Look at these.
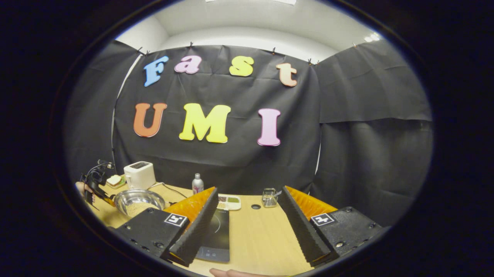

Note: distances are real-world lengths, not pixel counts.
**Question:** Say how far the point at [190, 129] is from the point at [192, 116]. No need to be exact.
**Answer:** About 11 cm.

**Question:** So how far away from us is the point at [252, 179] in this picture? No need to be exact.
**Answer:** About 88 cm.

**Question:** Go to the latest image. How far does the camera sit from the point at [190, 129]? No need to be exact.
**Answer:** About 83 cm.

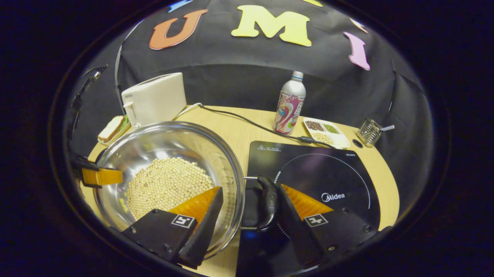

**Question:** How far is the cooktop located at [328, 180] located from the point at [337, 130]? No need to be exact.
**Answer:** About 32 cm.

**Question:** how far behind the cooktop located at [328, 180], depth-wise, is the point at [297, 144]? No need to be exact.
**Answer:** About 15 cm.

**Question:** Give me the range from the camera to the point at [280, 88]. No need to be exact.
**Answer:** About 51 cm.

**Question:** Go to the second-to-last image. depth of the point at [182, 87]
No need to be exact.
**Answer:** About 81 cm.

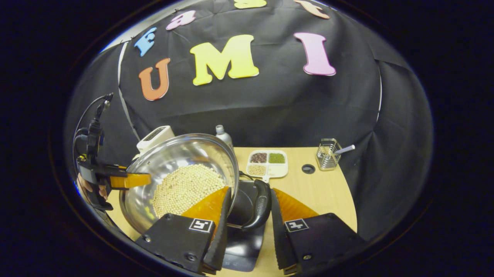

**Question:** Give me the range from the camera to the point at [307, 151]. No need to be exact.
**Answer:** About 53 cm.

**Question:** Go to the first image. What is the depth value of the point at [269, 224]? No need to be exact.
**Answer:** About 44 cm.

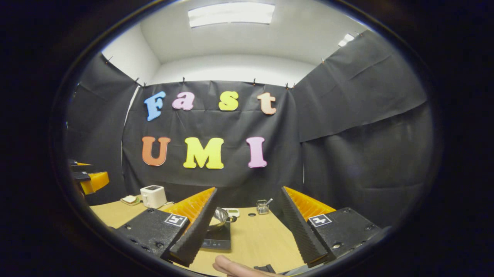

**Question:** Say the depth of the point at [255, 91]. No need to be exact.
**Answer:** About 133 cm.

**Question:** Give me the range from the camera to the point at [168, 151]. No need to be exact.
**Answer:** About 98 cm.

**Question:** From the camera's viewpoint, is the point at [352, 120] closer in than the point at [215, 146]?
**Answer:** Yep.

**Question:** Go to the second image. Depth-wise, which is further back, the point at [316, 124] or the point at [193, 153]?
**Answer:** The point at [316, 124].

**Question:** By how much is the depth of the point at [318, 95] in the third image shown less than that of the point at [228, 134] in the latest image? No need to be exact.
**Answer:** 64 cm.

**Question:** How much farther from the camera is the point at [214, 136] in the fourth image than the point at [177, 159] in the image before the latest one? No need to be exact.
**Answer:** 84 cm.

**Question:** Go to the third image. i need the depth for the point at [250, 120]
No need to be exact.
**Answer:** About 67 cm.

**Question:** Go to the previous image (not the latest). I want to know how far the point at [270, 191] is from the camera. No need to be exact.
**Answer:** About 13 cm.

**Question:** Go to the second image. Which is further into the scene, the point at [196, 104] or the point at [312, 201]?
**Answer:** The point at [196, 104].

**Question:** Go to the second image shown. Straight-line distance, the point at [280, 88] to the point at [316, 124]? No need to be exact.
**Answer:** About 25 cm.

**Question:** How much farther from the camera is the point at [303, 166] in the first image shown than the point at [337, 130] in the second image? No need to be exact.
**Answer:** 53 cm.

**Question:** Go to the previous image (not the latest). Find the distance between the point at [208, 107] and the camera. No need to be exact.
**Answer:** About 65 cm.

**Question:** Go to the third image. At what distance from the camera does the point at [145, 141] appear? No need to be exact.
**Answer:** About 46 cm.

